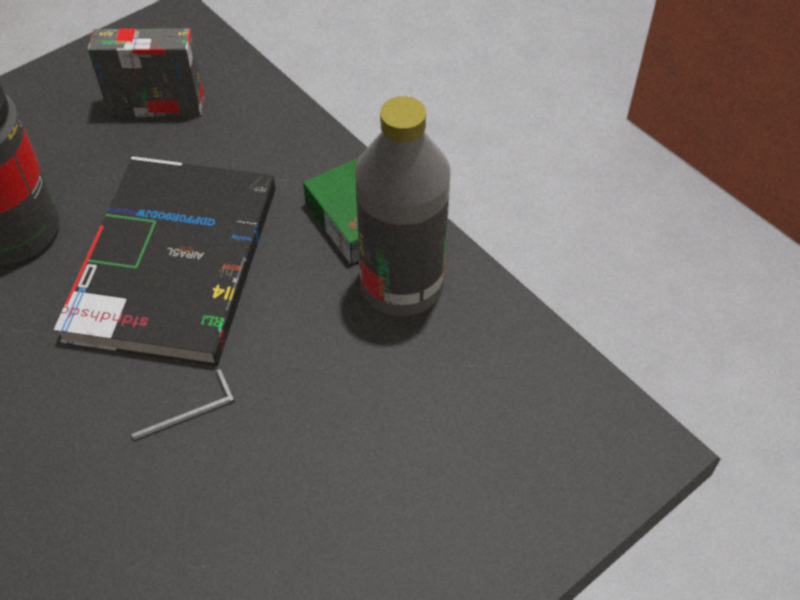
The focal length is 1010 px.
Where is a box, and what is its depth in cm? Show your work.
Location: (147, 72)
Endpoints: (95, 73), (198, 73)
Size in pixels = 198 − 95 = 103 px
Actual size ≈ 8.7 cm
Distance = focal length × actual size / size in pixels = 1010 × 8.7 / 103 = 85.3 cm
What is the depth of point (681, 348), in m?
1.602
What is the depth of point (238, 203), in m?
0.828
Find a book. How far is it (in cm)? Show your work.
Location: (169, 262)
Endpoints: (96, 236), (244, 284)
Size in pixels = √((244 − 96)² + (284 − 236)²) = 156 px
Actual size ≈ 12.9 cm
Distance = focal length × actual size / size in pixels = 1010 × 12.9 / 156 = 83.5 cm
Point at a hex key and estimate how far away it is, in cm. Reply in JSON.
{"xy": [193, 412], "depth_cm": 72.8}
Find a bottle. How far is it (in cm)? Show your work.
Location: (402, 212)
Endpoints: (356, 206), (448, 206)
Size in pixels = 448 − 356 = 92 px
Actual size ≈ 6.4 cm
Distance = focal length × actual size / size in pixels = 1010 × 6.4 / 92 = 70.3 cm
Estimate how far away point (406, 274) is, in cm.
74.1
